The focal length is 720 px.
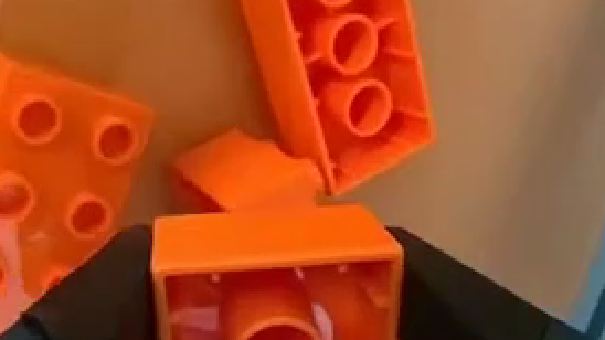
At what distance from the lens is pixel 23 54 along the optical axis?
148mm

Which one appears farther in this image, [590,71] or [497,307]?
[590,71]

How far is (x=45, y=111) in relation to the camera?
0.430ft

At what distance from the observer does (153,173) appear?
17.2 cm

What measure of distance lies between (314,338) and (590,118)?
0.632 feet

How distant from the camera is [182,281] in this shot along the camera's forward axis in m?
0.090

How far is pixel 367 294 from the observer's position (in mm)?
94

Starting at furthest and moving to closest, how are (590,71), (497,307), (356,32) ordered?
1. (590,71)
2. (356,32)
3. (497,307)

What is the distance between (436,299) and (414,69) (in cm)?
9.4

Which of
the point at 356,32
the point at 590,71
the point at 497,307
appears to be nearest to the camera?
the point at 497,307

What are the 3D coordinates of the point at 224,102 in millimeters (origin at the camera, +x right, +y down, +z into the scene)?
(-20, -17, 178)

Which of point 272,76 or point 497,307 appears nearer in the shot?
point 497,307

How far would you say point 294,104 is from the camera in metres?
0.162

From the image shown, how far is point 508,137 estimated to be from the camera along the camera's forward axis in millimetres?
237

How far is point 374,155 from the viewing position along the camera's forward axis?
0.575 ft

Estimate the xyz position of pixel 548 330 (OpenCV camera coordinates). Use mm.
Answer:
(25, 16, 78)

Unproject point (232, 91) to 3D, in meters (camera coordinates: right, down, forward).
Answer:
(-0.018, -0.020, 0.178)

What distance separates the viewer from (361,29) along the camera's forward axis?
0.161 metres

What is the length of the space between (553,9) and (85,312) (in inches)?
7.69

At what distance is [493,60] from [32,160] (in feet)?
0.476
